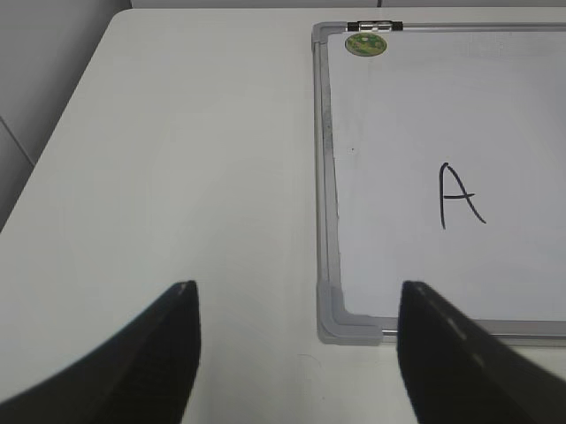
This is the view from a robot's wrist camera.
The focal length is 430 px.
Please report the distance between the lens and point (110, 307). Tell me briefly. -> Close to 0.367 m.
Please report the distance between the lens and point (348, 162). Tell me briefly. -> Close to 0.456 m.
Please report the distance between the lens and point (274, 357). Tell me briefly. -> Close to 0.338 m.
